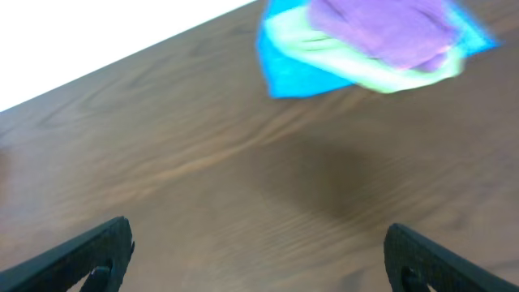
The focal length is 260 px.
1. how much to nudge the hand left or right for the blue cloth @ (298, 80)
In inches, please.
Right 2.3 inches
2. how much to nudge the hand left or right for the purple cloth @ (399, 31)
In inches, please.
Right 7.4 inches
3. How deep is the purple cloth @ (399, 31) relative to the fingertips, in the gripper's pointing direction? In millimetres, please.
310 millimetres
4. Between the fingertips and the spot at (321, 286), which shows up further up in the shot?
The fingertips
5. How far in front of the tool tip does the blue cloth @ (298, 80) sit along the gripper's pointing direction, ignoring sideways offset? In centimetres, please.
32.6 centimetres
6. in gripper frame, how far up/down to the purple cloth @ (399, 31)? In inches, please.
Up 2.5 inches
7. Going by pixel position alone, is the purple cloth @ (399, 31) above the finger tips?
Yes
